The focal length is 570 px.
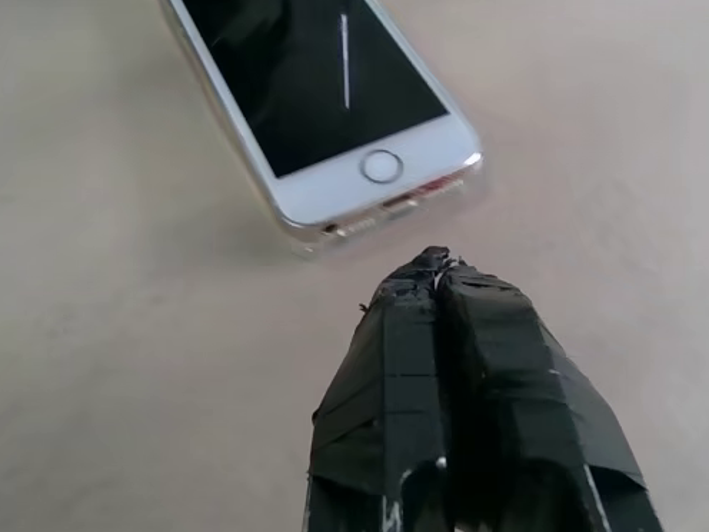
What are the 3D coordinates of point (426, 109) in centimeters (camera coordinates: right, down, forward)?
(2.0, -4.3, 15.4)

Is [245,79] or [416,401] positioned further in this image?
[245,79]

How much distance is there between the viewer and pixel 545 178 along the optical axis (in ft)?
0.515

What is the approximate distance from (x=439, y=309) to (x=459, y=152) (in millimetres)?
83

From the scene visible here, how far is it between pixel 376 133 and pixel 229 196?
0.043 meters

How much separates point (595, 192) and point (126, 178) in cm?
12.9

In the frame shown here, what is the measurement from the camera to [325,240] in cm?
14.8

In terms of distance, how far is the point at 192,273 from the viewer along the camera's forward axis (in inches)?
5.64

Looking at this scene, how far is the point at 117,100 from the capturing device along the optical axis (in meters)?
0.162

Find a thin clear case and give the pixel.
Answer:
[300,233]

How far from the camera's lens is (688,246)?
0.483 ft

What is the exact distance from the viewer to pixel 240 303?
0.140 meters

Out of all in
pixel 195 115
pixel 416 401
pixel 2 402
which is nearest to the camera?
pixel 416 401

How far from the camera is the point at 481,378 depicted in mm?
63

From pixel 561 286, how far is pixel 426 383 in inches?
3.68

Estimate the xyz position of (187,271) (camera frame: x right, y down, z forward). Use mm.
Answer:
(-42, 1, 143)

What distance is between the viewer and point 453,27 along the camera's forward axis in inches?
7.04

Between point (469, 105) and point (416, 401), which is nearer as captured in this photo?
point (416, 401)
